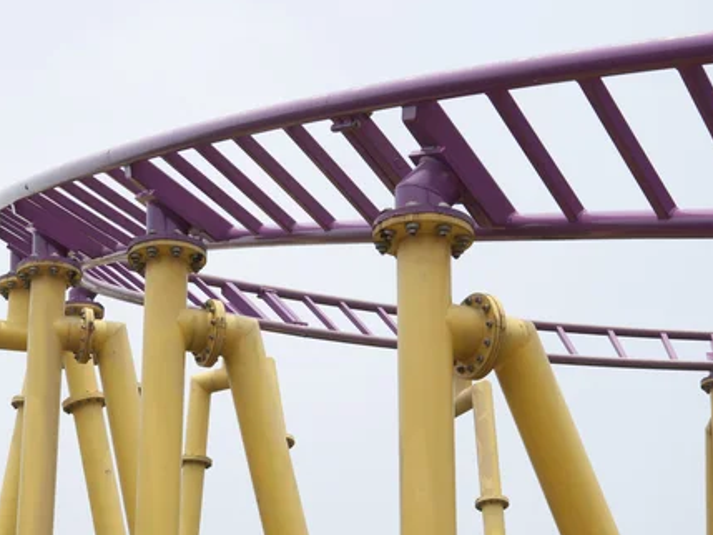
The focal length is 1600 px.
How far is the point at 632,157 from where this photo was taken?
26.9ft

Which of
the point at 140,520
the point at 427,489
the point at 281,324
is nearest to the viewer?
the point at 427,489

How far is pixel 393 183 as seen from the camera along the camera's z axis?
9059 mm

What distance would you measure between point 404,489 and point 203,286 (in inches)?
291

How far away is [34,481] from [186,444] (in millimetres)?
3036

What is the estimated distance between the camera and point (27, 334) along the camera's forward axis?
12.2 metres

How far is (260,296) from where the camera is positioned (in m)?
15.5

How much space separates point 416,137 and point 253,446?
8.55 ft

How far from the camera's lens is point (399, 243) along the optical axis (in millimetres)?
8450

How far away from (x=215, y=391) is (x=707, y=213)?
22.6ft

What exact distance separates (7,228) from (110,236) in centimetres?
94

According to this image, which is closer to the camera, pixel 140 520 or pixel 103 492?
pixel 140 520

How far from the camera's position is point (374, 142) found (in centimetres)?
882

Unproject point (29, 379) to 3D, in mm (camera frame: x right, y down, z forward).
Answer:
(-2336, 800, 11404)

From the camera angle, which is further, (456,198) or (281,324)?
(281,324)

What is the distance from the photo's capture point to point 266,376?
1054 centimetres

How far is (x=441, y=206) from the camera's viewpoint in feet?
27.6

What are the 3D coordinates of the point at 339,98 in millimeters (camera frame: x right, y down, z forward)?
(-90, -909, 8632)

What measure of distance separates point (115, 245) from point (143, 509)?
9.65 feet

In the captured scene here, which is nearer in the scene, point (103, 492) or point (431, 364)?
point (431, 364)

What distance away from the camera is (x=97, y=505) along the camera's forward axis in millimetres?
12003

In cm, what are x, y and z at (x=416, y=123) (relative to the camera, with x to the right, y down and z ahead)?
(32, -76, 848)

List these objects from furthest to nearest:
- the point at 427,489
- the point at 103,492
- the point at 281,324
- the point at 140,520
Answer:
the point at 281,324
the point at 103,492
the point at 140,520
the point at 427,489
